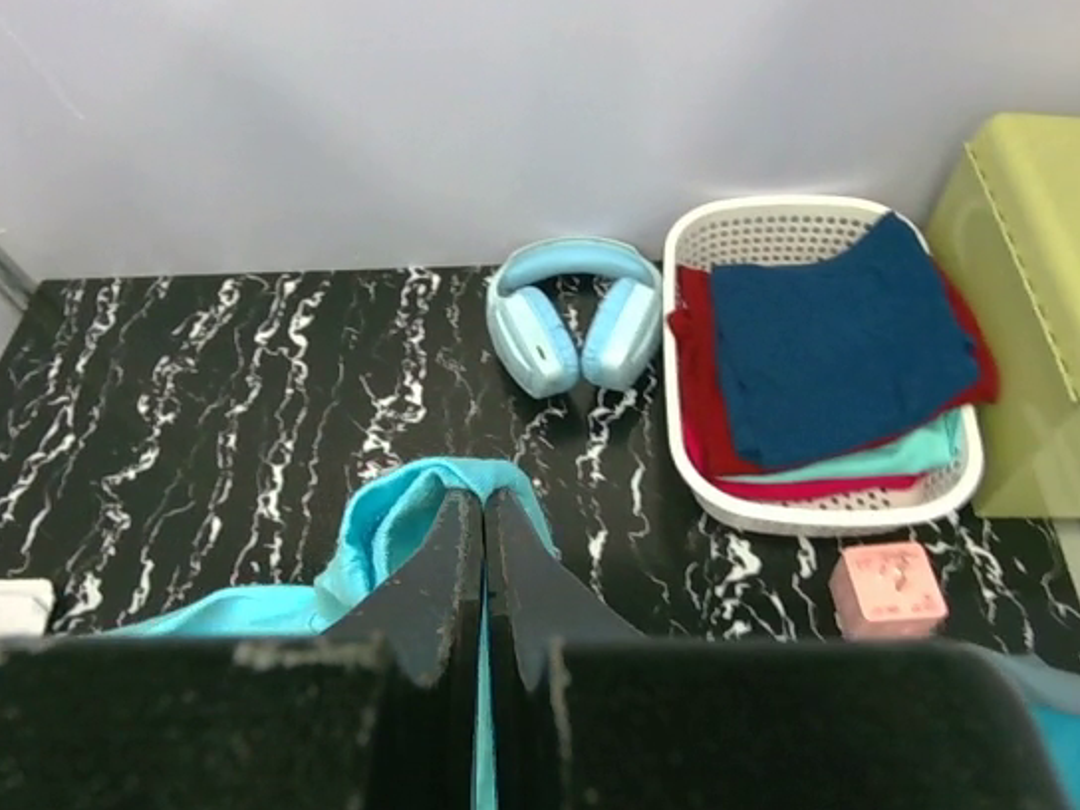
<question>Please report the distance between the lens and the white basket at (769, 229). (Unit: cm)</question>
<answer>79.6 centimetres</answer>
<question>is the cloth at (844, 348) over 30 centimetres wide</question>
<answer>no</answer>
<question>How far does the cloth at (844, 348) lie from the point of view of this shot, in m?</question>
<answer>0.674 metres</answer>
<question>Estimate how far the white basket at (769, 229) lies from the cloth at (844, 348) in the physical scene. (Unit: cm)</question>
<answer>18.1 centimetres</answer>
